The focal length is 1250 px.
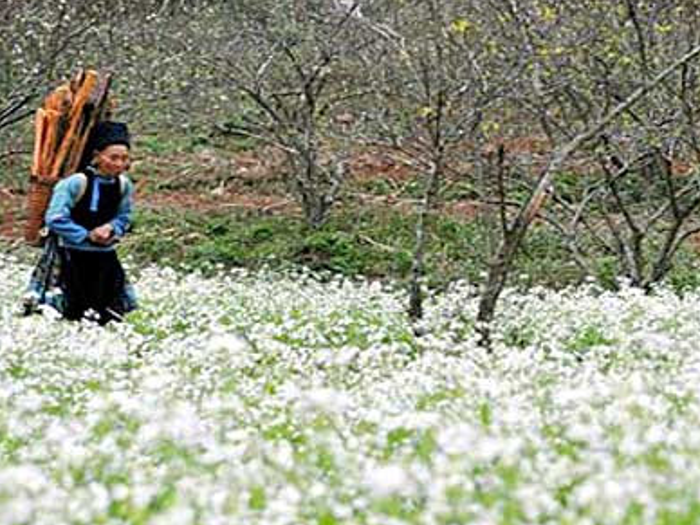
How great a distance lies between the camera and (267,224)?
20.4m

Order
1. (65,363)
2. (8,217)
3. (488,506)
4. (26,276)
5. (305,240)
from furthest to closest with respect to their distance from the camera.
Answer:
(8,217), (305,240), (26,276), (65,363), (488,506)

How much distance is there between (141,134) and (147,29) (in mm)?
4727

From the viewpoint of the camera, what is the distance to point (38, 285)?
11.1 metres

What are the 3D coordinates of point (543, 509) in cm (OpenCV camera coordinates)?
(71, 91, 455)

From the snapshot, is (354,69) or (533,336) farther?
(354,69)

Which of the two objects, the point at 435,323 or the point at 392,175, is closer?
the point at 435,323

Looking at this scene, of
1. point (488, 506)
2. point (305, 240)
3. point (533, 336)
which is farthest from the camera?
point (305, 240)

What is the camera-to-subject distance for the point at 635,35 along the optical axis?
1356cm

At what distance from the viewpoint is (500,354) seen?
28.1 ft

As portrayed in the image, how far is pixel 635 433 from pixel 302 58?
52.7 feet

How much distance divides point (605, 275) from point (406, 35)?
411 cm

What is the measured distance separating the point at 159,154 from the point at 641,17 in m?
15.5

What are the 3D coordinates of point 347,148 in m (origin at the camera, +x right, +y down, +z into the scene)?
(-0.04, -1.89, 20.99)

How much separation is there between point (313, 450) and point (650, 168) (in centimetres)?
1262

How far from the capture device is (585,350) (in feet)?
31.8

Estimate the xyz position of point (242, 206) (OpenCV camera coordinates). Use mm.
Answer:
(-1890, -989, 22432)

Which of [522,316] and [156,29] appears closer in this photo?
[522,316]

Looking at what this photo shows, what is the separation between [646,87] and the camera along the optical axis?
960 centimetres

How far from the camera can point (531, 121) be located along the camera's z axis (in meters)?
15.7

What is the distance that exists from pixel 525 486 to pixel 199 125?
23.0 metres

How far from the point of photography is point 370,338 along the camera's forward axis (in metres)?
10.7

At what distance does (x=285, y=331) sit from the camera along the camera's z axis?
447 inches
